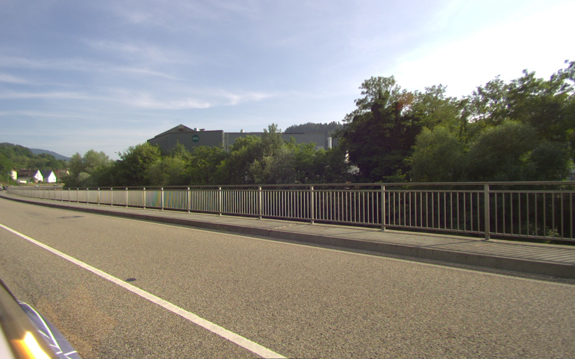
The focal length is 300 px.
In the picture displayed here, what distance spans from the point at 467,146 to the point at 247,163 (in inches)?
1010

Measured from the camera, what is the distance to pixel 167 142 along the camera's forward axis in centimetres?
7978

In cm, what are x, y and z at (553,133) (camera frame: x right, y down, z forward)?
(2607, -422, 2881)

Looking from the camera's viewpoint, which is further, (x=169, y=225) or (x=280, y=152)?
(x=280, y=152)

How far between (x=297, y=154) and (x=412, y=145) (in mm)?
15101

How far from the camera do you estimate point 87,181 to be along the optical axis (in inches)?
3024

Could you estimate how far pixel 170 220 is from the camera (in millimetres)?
11633

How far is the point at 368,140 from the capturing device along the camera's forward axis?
118 feet

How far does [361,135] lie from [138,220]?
32.0 metres

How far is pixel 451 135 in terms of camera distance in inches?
1124

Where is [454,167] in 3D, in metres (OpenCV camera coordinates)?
(15.89, -1.01, 27.77)

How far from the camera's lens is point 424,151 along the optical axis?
3001cm

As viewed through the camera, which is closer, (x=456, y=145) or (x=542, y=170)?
(x=542, y=170)

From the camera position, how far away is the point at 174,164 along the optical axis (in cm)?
6052

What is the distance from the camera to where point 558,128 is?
99.6 ft

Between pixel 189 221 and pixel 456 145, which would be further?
pixel 456 145

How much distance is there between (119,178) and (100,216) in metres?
64.4

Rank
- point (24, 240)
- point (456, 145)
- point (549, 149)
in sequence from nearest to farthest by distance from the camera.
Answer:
point (24, 240)
point (549, 149)
point (456, 145)

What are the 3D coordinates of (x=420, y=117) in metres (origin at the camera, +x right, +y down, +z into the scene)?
(15.83, -6.85, 34.50)

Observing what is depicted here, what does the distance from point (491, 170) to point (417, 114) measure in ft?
35.8

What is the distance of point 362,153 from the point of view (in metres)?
36.3

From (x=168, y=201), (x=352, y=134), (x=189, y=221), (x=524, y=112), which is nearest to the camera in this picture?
(x=189, y=221)

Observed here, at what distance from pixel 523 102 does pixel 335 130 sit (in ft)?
70.3
